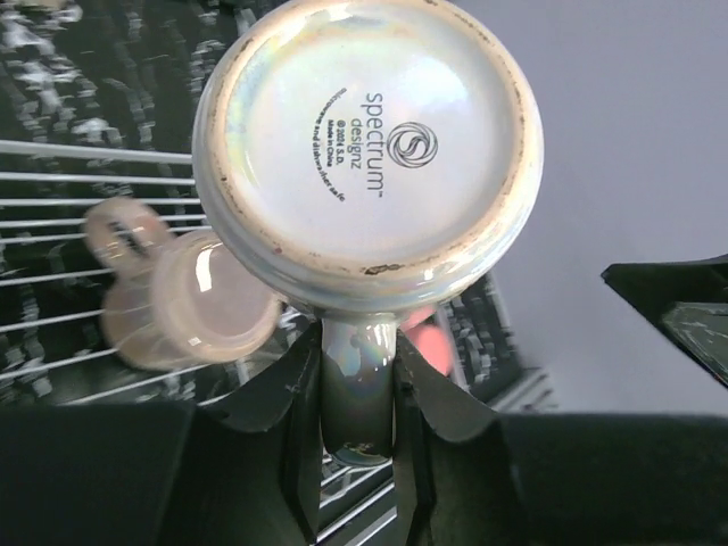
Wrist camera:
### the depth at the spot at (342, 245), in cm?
Estimated at 9.9 centimeters.

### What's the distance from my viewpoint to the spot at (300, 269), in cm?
Approximately 9.8 centimeters.

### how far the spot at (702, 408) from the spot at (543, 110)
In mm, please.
The distance is about 537 millimeters.

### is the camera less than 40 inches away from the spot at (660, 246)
Yep

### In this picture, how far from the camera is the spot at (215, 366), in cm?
The camera is 40.2 centimeters from the spot at (215, 366).

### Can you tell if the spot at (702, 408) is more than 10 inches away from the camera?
Yep

